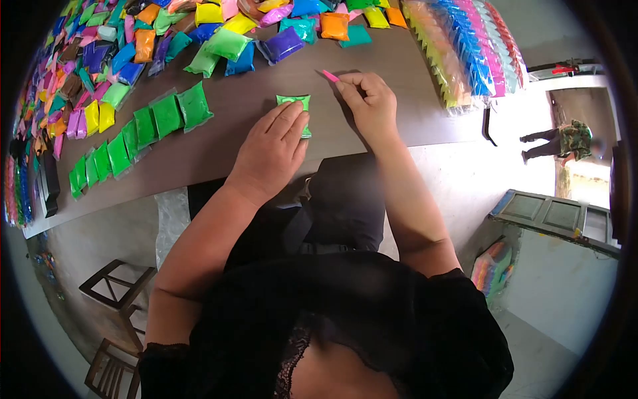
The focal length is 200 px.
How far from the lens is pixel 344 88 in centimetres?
27.4

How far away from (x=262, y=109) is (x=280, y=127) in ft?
0.23

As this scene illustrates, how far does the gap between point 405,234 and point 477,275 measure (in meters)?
1.80

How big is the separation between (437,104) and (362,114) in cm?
22.7

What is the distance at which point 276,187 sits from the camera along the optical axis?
10.54 inches

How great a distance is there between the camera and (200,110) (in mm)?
252

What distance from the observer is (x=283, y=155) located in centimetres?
25.2

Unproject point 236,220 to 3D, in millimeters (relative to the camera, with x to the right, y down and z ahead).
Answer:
(-107, 37, 258)

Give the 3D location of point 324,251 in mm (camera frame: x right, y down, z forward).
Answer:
(13, 90, 306)

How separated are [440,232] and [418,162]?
937 millimetres

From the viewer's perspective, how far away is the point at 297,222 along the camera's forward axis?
0.32 metres

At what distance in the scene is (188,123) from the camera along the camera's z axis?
0.832 ft

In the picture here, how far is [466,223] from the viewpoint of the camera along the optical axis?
4.057ft

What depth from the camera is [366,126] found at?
280mm

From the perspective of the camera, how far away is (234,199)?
0.25m

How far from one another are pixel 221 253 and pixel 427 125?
17.01 inches

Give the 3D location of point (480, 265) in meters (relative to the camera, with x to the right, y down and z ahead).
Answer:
(1.425, 0.626, 1.261)
